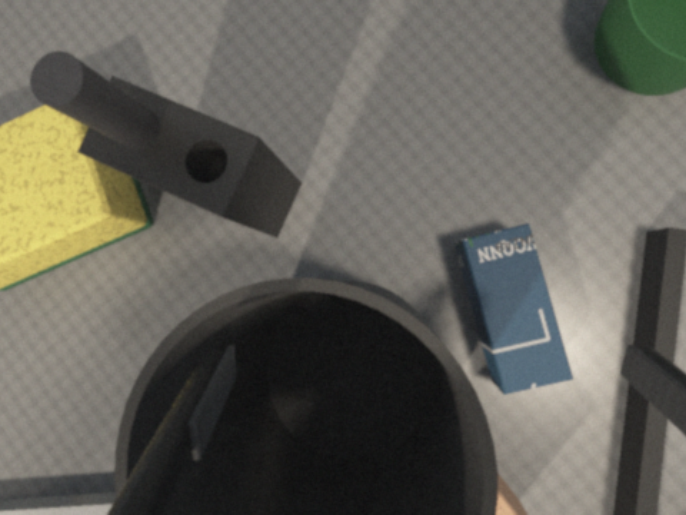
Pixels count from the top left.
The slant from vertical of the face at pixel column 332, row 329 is 90 deg.
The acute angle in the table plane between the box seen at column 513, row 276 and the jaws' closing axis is 76 deg.
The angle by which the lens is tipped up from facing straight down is 8 deg.
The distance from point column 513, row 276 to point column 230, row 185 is 13 centimeters.
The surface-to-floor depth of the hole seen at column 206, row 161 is 2 centimeters.
